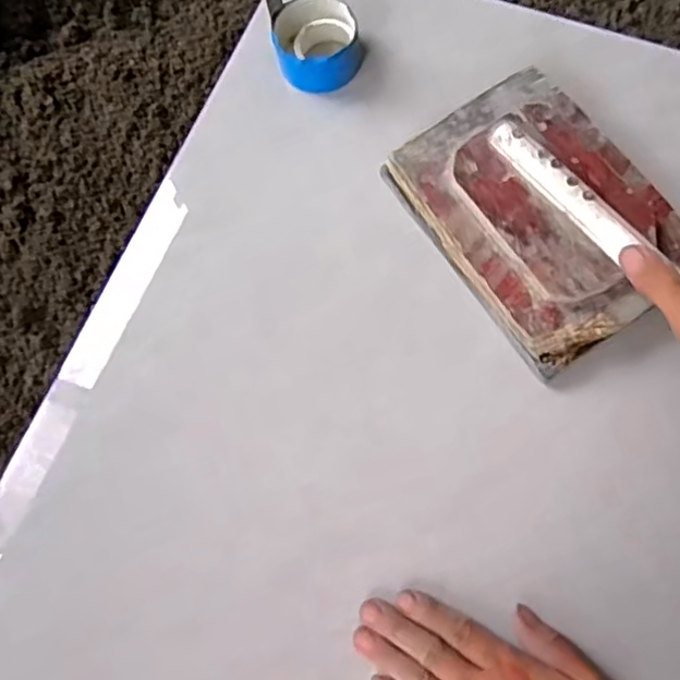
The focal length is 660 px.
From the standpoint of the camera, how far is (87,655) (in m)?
0.499

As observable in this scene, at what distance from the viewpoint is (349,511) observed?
0.528 m

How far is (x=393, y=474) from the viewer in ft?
1.737

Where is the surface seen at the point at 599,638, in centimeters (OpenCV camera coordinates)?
(18.1, 20.6, 46.3)

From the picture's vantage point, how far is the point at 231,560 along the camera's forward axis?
1.710ft

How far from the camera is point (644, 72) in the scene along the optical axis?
551 mm

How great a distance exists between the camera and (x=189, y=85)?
605mm

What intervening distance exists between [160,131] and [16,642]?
1.376 ft

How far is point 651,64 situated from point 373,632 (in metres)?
0.514

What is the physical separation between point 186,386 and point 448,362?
21.3 centimetres

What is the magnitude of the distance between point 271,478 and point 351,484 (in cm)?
6.3

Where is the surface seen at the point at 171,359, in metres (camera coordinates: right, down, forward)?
(-0.137, 0.014, 0.556)

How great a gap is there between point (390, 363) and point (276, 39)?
29.8 cm

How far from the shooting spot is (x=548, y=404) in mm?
499

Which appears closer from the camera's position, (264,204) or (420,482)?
(420,482)

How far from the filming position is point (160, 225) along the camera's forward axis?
0.577m

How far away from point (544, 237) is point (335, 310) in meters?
0.187

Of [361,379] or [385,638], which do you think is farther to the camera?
[361,379]

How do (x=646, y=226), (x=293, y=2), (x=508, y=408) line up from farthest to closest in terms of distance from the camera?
(x=293, y=2), (x=508, y=408), (x=646, y=226)

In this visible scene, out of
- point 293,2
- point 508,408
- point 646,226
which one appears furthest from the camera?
point 293,2

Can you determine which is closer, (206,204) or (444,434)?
(444,434)

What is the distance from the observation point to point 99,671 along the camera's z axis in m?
0.496

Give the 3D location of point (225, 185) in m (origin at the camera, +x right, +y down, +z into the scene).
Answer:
(-0.101, -0.137, 0.585)
